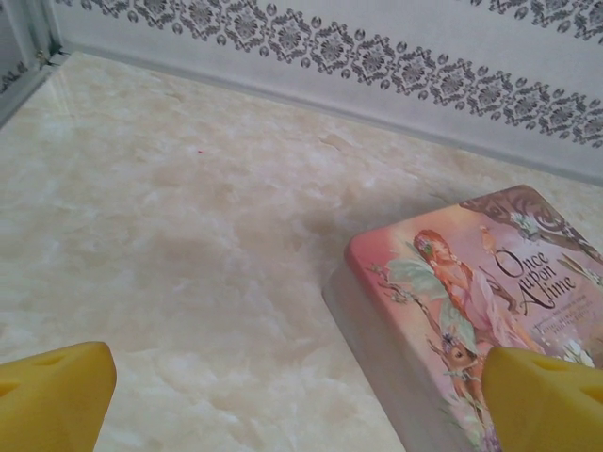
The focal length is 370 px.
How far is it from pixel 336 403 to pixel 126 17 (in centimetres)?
53.6

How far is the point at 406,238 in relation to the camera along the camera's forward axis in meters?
0.306

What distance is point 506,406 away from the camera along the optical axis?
0.280ft

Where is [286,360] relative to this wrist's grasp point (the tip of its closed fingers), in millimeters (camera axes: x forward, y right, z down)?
(217, -8, 76)

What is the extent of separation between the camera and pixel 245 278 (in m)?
0.348

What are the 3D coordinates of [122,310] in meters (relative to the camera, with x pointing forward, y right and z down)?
(0.305, -0.143, 0.067)

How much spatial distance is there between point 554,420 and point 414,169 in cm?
46.3

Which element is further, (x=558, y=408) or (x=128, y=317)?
(x=128, y=317)

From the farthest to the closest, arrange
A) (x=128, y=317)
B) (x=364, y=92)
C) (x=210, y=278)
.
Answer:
1. (x=364, y=92)
2. (x=210, y=278)
3. (x=128, y=317)

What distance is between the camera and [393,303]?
26.7cm

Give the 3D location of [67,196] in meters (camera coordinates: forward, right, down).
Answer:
(0.357, -0.221, -0.032)

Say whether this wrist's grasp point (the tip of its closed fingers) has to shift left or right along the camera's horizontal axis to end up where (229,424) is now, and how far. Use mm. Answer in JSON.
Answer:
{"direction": "left", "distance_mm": 50}

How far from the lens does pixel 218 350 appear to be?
30.3 centimetres

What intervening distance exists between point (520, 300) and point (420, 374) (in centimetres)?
11.5

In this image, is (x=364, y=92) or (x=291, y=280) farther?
(x=364, y=92)

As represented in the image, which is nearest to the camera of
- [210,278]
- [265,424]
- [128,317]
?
[265,424]

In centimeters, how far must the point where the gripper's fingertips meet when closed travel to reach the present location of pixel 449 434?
19.8

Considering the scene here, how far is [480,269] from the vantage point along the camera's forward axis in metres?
0.305

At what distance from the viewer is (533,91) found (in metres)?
0.524

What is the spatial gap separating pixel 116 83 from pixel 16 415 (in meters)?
0.498

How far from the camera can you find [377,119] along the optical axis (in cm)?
57.5

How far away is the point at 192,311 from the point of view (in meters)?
0.317

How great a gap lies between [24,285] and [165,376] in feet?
0.455

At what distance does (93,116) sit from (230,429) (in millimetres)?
371

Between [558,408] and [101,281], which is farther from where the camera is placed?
[101,281]

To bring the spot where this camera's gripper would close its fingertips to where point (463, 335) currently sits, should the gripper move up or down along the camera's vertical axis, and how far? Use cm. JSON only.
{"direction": "down", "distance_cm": 4.2}

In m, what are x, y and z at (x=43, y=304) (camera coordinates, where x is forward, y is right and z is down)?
(0.293, -0.201, 0.060)
